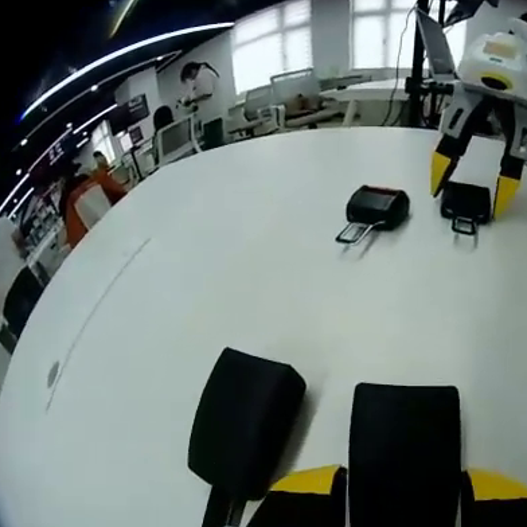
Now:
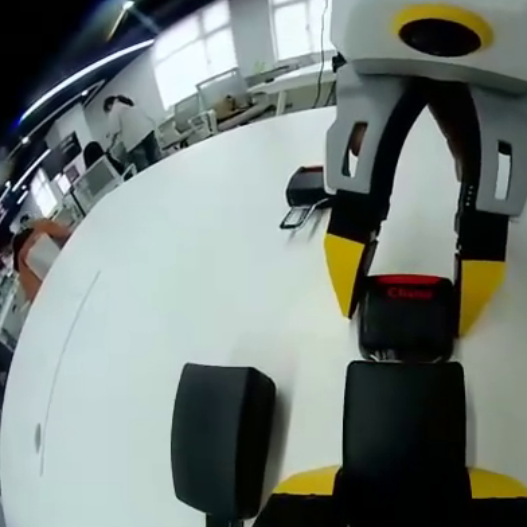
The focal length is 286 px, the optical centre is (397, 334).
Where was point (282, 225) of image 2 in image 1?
[338, 238]
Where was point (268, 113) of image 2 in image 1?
[336, 119]
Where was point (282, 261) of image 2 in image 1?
[332, 272]
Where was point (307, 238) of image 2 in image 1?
[359, 255]
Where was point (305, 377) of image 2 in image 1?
[335, 384]
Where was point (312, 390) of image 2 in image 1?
[339, 397]
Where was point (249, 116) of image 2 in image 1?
[318, 118]
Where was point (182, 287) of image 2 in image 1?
[230, 274]
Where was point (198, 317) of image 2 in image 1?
[241, 307]
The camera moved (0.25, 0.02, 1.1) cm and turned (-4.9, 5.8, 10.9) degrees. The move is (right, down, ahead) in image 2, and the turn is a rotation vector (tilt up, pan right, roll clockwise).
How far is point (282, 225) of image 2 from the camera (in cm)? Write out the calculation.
Match in image 1: (338, 238)
Lens distortion: too large to triangulate
Depth ≈ 20.8 cm
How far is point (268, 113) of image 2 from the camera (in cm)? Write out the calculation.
Match in image 1: (336, 119)
Lens distortion: too large to triangulate
Depth ≈ 151.7 cm
